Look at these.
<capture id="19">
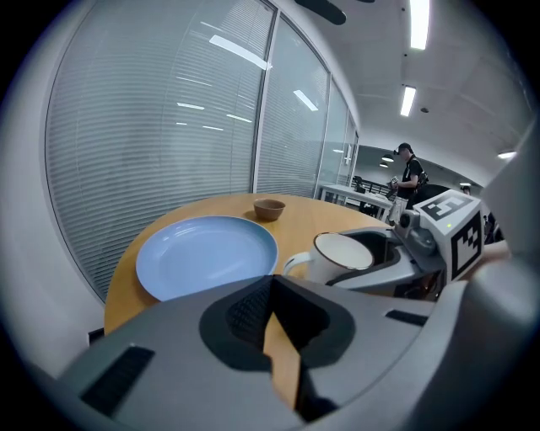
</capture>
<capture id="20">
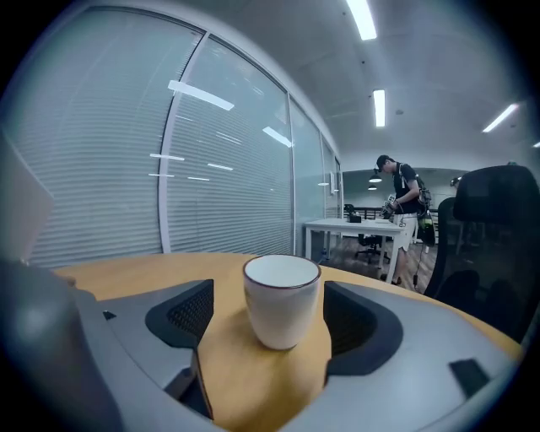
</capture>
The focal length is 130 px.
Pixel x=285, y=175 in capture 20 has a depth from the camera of 114 cm.
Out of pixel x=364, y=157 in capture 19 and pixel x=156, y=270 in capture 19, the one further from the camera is pixel x=364, y=157 in capture 19.
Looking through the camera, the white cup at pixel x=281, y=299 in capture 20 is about 9 cm away.
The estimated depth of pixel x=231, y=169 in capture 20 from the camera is 72 cm.
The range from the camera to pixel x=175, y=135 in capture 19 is 43 cm.
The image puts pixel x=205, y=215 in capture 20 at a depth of 62 cm.
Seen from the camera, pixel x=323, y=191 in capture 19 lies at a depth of 179 cm.
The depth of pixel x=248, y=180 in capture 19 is 83 cm.
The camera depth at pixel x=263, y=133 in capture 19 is 78 cm.
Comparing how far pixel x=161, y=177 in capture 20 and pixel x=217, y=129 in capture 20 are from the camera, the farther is pixel x=217, y=129 in capture 20.
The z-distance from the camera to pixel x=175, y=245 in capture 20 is 50 cm.
